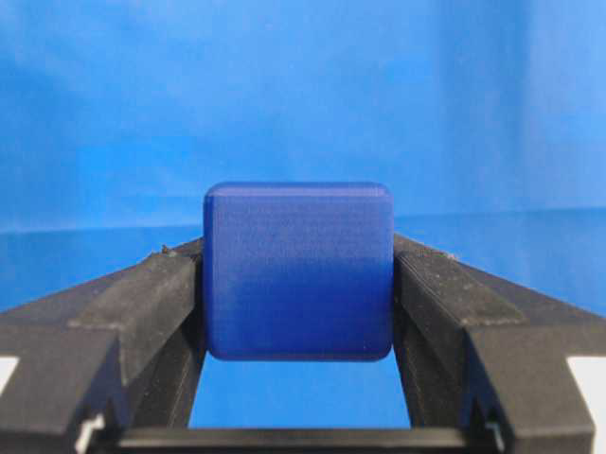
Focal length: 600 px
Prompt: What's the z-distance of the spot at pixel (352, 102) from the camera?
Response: Its depth is about 39.3 cm.

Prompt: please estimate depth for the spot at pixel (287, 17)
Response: 39.9 cm, roughly.

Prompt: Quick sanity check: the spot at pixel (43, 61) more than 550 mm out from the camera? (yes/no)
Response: no

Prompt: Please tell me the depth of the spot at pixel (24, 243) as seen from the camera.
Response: That's 39.1 cm.

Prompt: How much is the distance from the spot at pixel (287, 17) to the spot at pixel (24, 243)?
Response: Close to 22.8 cm.

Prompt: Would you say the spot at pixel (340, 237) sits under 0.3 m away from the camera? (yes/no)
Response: yes

